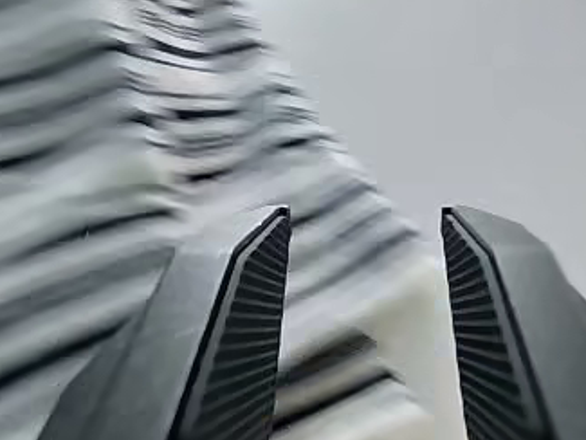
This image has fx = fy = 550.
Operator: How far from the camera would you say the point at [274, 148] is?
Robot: 0.162 metres
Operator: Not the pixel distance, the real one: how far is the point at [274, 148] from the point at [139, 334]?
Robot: 0.100 metres
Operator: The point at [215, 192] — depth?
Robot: 0.152 metres
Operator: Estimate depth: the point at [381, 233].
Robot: 0.147 metres
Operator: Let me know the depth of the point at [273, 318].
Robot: 0.090 metres
